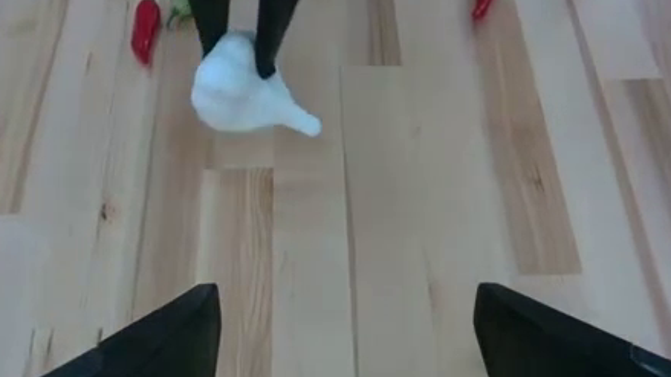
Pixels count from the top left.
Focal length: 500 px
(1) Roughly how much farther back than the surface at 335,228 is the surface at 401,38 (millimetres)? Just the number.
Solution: 69
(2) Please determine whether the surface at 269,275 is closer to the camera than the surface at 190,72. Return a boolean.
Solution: true
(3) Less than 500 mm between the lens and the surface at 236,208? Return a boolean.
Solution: true
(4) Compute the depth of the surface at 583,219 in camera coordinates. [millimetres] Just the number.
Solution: 302
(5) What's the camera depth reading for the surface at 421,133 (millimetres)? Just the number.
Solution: 324
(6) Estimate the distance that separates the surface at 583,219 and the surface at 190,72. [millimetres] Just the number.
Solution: 267
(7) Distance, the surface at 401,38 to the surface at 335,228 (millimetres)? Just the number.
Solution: 153
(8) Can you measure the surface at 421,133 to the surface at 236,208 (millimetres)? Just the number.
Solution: 127
